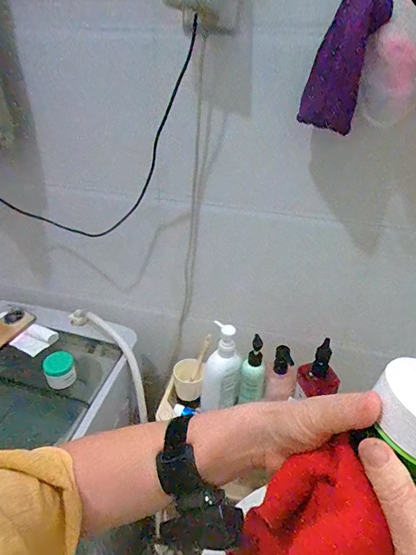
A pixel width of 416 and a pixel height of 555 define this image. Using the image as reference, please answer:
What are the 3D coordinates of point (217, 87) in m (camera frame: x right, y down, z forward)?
(0.017, -0.335, 0.642)

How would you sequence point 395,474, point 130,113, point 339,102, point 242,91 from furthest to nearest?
point 130,113 > point 242,91 > point 339,102 > point 395,474

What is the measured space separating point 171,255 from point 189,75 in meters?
0.39

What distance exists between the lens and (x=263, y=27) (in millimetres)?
605

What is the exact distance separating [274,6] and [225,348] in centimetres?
61.3

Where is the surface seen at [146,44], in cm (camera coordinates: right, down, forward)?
(-11.1, -41.9, 65.3)

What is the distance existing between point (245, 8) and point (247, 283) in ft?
1.71

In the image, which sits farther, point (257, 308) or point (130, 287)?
point (130, 287)

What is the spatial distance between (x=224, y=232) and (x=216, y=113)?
0.819 feet

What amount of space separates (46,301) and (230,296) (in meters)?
0.52

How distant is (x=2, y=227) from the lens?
2.832 ft

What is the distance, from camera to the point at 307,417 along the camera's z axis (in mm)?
256

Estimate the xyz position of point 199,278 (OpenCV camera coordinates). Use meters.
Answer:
(-0.022, 0.003, 0.891)

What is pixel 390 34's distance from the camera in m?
0.49

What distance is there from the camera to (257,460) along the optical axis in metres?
0.30

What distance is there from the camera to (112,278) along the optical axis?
935 mm

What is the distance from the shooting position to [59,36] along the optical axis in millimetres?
385

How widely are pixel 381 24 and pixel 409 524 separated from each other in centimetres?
57.1

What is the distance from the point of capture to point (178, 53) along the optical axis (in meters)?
0.74

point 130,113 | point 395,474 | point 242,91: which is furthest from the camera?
point 130,113

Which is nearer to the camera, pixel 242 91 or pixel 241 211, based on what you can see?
pixel 242 91

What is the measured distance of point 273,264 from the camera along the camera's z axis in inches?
32.05

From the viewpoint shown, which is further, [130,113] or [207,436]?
[130,113]
